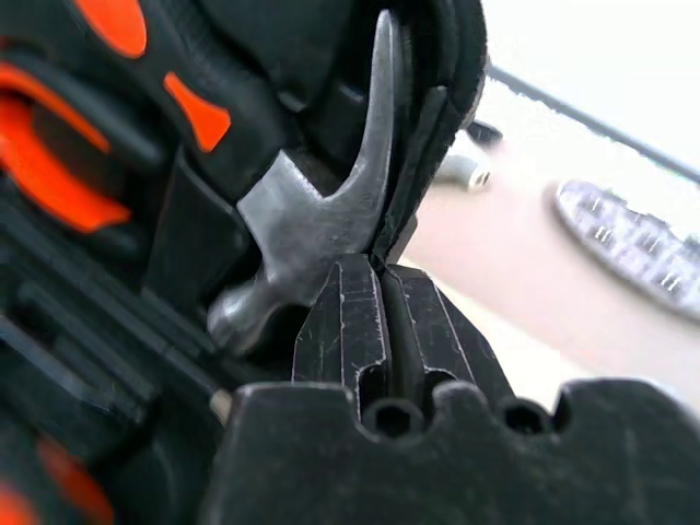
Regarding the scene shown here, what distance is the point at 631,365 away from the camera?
25.3cm

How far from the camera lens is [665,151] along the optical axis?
588 millimetres

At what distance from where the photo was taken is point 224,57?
0.379 ft

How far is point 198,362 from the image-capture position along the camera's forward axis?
15.9cm

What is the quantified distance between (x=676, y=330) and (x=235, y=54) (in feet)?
1.09

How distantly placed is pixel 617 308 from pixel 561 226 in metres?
0.09

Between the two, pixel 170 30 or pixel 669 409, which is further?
pixel 170 30

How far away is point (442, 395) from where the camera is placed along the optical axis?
0.06m

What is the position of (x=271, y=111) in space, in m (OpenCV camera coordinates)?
(-0.021, -0.041, 0.120)

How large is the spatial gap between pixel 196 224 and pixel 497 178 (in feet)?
1.06

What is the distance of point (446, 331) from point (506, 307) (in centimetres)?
20.1

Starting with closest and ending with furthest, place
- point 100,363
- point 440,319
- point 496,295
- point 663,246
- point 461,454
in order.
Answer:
point 461,454
point 440,319
point 100,363
point 496,295
point 663,246

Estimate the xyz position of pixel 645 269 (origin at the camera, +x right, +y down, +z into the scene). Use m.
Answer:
(0.227, 0.006, 0.328)

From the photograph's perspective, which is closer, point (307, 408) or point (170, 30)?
point (307, 408)

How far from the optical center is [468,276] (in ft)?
0.88

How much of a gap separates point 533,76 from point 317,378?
0.69m

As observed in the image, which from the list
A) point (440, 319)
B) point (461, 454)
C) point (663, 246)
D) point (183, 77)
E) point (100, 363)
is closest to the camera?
point (461, 454)

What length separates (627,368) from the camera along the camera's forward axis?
0.25m

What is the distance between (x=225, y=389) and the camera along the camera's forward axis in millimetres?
156

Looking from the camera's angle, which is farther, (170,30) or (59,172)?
(59,172)

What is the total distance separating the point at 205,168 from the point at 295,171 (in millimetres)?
32

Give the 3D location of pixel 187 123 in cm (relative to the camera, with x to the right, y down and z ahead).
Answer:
(-4.4, -3.8, 12.0)

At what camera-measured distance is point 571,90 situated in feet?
2.00
